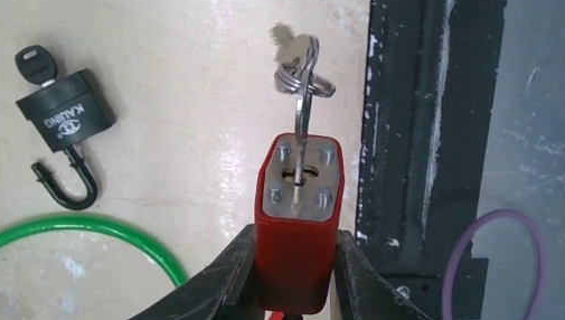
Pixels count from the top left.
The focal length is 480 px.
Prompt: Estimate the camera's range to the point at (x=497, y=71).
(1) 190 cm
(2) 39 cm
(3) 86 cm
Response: 2

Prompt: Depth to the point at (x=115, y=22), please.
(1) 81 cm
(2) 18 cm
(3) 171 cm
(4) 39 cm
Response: 4

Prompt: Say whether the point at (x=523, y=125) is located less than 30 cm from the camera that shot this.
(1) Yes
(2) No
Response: 2

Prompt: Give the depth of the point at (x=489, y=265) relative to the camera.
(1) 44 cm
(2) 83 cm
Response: 1

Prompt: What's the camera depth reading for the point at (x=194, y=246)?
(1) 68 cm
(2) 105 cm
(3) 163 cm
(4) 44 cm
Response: 4

